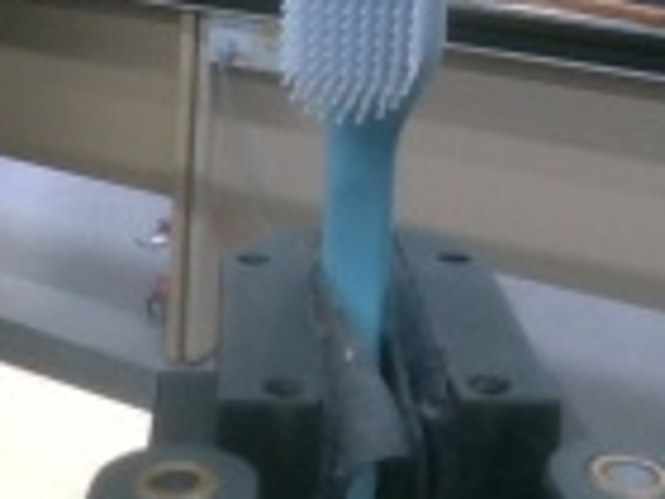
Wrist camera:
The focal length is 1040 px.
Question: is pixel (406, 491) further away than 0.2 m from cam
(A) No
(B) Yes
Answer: (A) No

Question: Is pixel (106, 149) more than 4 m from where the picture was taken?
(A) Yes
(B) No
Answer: (B) No

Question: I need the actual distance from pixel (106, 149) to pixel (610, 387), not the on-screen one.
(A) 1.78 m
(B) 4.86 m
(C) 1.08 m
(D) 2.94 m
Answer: (C) 1.08 m

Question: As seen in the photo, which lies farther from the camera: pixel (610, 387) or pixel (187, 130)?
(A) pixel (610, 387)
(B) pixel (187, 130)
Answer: (A) pixel (610, 387)

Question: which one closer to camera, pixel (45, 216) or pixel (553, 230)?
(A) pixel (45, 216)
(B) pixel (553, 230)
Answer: (B) pixel (553, 230)

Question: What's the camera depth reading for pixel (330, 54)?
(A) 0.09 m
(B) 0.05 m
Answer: (A) 0.09 m

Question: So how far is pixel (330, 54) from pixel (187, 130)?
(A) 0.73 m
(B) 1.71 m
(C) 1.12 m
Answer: (B) 1.71 m

